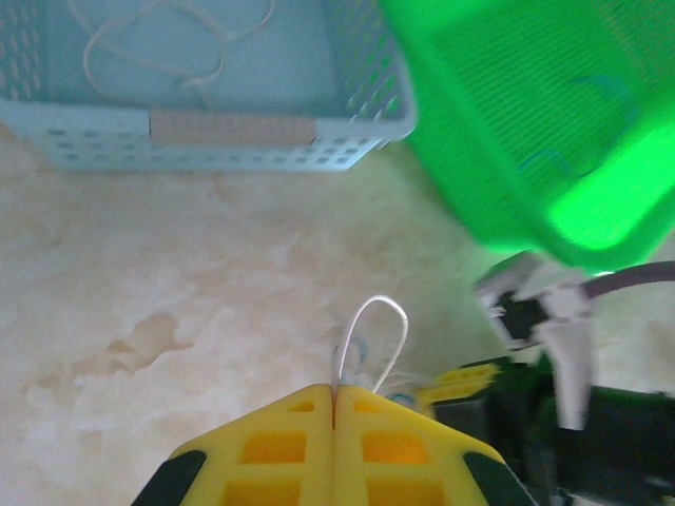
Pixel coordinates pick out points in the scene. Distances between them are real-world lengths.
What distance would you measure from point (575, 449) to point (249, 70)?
0.997ft

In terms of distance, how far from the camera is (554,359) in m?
0.19

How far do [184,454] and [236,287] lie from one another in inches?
8.08

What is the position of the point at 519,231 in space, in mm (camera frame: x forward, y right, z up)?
(270, 123, 16)

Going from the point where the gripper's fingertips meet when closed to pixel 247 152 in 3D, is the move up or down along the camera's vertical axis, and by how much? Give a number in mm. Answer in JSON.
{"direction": "up", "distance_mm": 97}

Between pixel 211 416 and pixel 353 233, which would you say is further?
pixel 353 233

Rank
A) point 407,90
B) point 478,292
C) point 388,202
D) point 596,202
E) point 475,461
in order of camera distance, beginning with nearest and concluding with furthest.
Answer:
point 475,461
point 478,292
point 407,90
point 388,202
point 596,202

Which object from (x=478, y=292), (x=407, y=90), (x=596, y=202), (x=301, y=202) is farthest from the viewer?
(x=596, y=202)

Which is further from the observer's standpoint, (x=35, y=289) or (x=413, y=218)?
(x=413, y=218)

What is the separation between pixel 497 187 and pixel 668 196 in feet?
0.45

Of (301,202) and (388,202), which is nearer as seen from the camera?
(301,202)

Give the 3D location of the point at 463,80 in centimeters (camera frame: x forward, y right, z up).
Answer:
(37.1, 12.0, 15.8)

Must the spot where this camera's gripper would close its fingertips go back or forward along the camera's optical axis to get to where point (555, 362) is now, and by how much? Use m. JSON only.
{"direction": "forward", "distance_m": 0.096}

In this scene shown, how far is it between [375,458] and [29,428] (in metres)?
0.22

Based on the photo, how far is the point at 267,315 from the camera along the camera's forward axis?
268 mm

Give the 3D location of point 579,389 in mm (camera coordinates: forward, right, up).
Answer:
(189, 115, -61)

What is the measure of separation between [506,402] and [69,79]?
0.32 meters

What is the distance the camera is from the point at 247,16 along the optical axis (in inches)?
12.09

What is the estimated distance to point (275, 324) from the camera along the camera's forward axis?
0.27 metres

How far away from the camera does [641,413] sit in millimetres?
186

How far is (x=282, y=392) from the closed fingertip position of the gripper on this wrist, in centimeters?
17.7

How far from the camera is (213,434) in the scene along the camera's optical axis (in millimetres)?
70

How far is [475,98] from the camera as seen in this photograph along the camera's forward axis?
372mm

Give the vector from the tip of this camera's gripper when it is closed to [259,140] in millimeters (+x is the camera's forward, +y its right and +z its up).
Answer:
(113, -36, 92)

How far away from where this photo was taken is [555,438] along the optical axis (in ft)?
0.64

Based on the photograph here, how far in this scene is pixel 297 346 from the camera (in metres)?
0.27

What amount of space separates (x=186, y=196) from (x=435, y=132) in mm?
173
